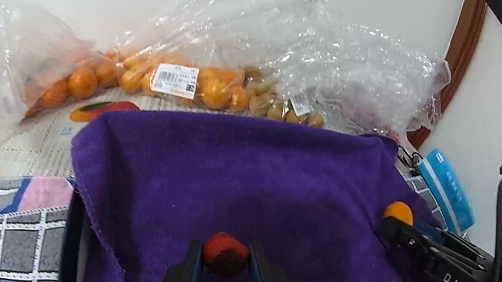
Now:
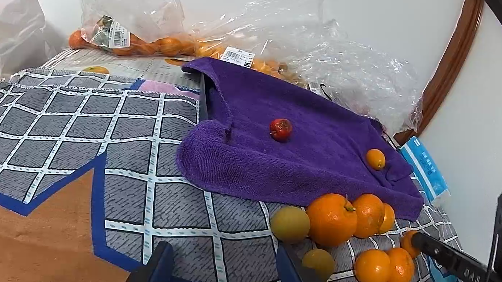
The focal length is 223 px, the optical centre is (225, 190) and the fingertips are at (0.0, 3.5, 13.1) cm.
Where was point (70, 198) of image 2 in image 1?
out of view
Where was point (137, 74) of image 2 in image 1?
[28, 164]
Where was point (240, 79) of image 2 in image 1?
[164, 135]
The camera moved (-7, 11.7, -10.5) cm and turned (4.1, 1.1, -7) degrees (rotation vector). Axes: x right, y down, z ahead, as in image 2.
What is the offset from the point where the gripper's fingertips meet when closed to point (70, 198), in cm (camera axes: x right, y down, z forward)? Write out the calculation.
Match in image 1: out of view, so can't triangulate
Depth ≈ 11.6 cm
Right of the camera ≈ -9.8 cm
Down from the camera ≈ 0.5 cm
From the fingertips = (right, down, depth) − fingertips = (-9.8, 0.5, 11.6) − (0.0, 3.5, 13.1) = (-9.8, -3.0, -1.5) cm
Between the fingers? no
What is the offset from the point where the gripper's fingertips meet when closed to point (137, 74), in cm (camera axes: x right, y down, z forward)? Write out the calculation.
Match in image 1: (28, 164)
Lens distortion: too large to triangulate
Depth ≈ 25.0 cm
Right of the camera ≈ -11.6 cm
Down from the camera ≈ -15.4 cm
From the fingertips = (right, down, depth) − fingertips = (-11.6, -15.4, 25.0) − (0.0, 3.5, 13.1) = (-11.6, -18.9, 11.9) cm
Between the fingers? no
